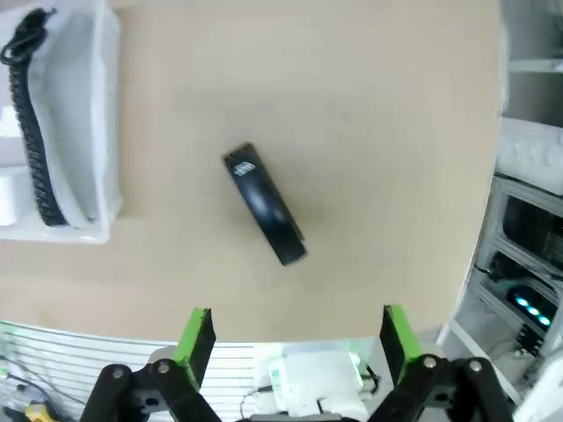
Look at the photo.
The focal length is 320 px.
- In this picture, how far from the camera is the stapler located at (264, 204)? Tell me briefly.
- The depth is 27 centimetres.
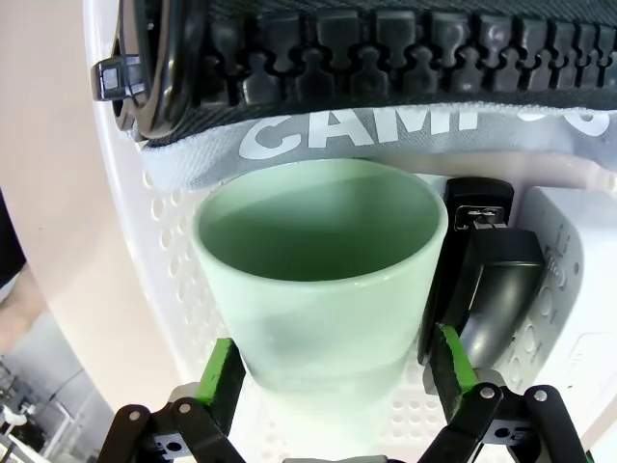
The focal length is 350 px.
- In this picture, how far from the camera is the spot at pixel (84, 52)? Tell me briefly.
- The depth is 15 centimetres.
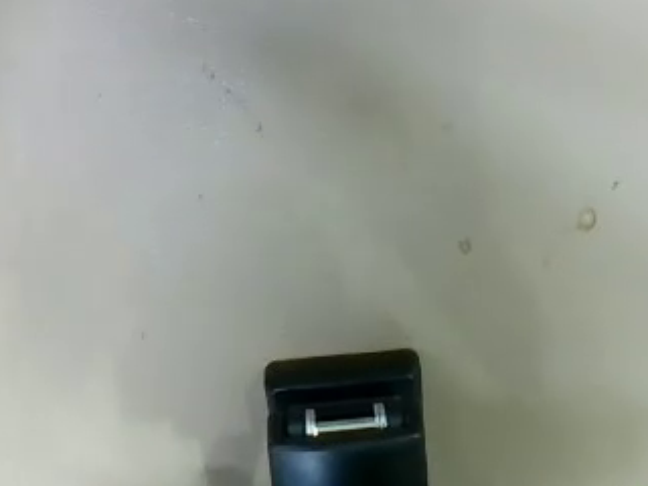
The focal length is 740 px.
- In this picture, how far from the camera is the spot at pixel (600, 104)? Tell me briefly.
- The depth is 12 centimetres.
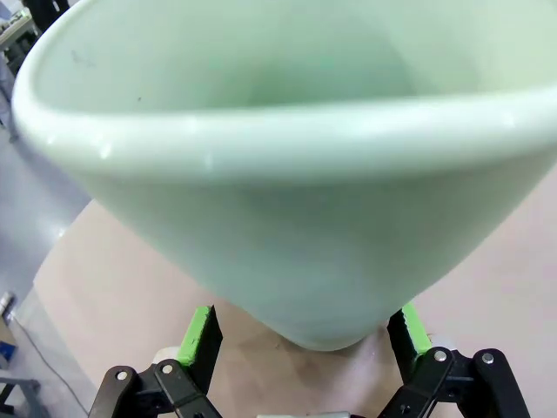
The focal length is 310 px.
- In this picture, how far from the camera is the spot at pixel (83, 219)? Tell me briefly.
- The depth is 21 centimetres.
